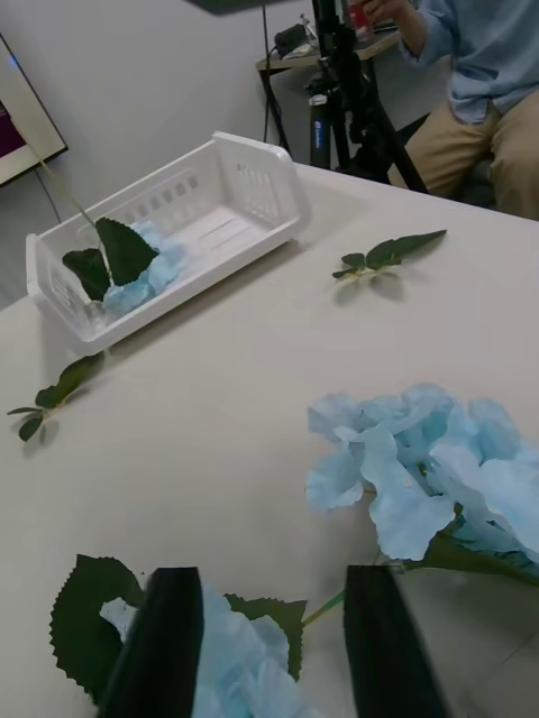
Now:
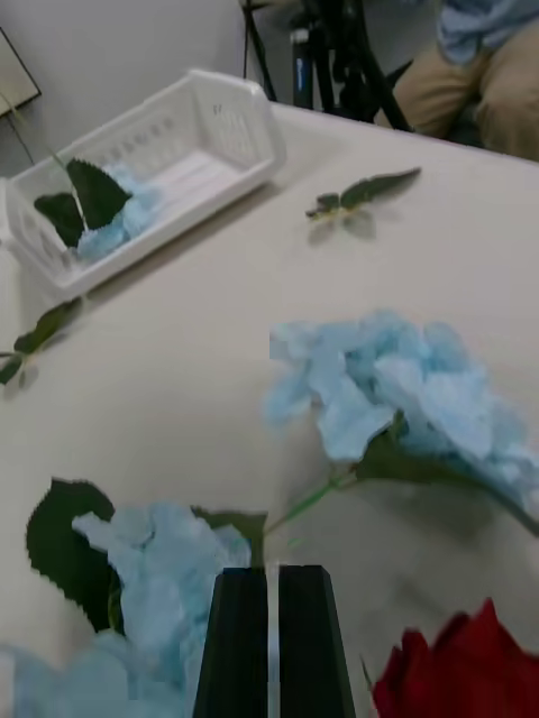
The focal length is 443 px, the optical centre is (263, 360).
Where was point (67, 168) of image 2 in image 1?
[96, 225]
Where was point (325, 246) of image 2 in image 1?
[352, 306]
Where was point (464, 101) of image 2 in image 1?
[476, 158]
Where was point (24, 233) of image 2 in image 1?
[52, 289]
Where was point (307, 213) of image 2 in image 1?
[334, 274]
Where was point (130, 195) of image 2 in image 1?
[157, 252]
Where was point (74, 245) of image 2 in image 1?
[99, 299]
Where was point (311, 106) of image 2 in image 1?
[329, 165]
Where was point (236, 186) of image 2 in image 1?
[261, 245]
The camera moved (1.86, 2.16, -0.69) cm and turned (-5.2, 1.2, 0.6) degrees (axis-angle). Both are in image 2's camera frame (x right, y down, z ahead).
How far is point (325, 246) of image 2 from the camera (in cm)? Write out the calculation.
Same point in image 1: (352, 306)
Lens distortion: small
Without the rotation = (352, 306) rotated by (5.2, -1.2, -0.6) degrees = (343, 264)
Disparity in x = 343 - 325 = 18 px
Pixels from centre = 343 - 263 = 80 px
Depth = (focal length * move right - pixels from centre * move ahead) / disparity = (443 * 1.86 - 80 * (-0.69)) / 18 = (823.98 - (-55.2)) / 18 = 879.18 / 18 = 48.8 cm
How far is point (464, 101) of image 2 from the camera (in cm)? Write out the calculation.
Same point in image 1: (476, 158)
Lens distortion: small
Without the rotation = (476, 158) rotated by (5.2, -1.2, -0.6) degrees = (472, 107)
Disparity in x = 472 - 464 = 8 px, too small to triangulate
Depth by eye ~ 126.2 cm
